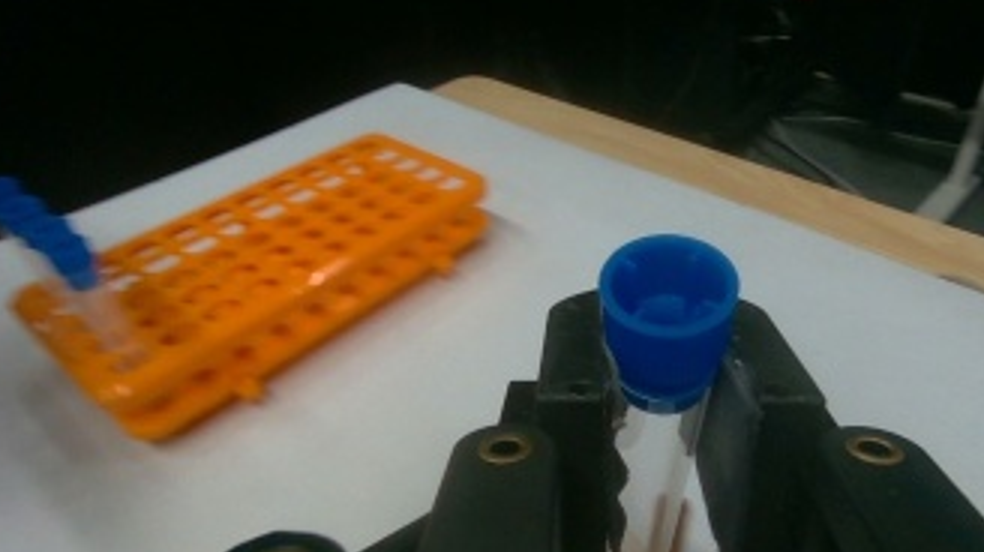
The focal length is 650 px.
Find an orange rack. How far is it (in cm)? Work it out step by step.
Pixel: (259, 274)
Edges: (69, 373), (485, 187)
Apparent size = √((485 − 69)² + (373 − 187)²) = 456 px
Real size ≈ 23.7 cm
Distance = focal length × real size / apparent size = 650 × 23.7 / 456 = 33.8 cm
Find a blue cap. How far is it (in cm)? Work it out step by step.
Pixel: (670, 277)
Edges: (669, 235), (669, 409)
Apparent size = 409 − 235 = 174 px
Real size ≈ 2.0 cm
Distance = focal length × real size / apparent size = 650 × 2.0 / 174 = 7.5 cm
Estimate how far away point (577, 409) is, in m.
0.065
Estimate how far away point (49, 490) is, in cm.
30.7
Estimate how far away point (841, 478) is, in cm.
6.4
